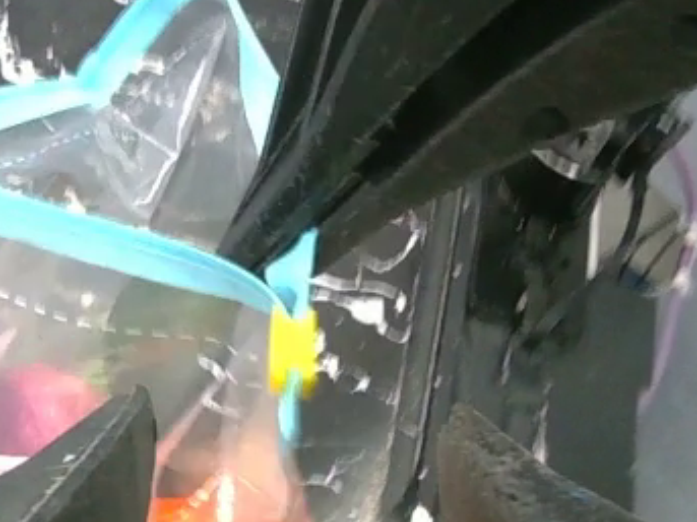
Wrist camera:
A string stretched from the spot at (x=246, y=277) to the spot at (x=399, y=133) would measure 4 centimetres.
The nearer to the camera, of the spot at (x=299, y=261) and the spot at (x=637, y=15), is the spot at (x=637, y=15).
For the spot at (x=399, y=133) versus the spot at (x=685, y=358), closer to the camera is the spot at (x=399, y=133).
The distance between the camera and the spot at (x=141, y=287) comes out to 17 centimetres.
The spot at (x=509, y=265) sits 53 centimetres from the camera.
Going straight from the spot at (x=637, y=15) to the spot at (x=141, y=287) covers 10 centimetres.
